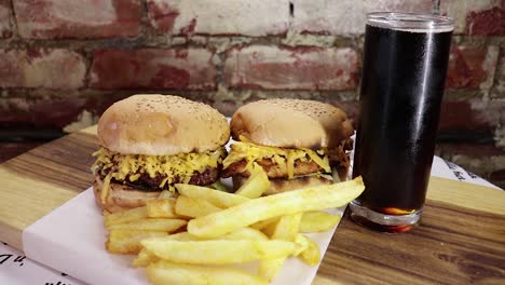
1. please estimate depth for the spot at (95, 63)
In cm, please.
84.5 centimeters
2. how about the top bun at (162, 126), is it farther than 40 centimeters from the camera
Yes
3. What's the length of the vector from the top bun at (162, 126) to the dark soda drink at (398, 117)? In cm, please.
19.5 centimeters
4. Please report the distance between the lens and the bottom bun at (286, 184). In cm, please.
65.2 centimeters
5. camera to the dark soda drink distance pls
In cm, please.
59.1 centimeters
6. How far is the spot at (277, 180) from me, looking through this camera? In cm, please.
65.2 centimeters
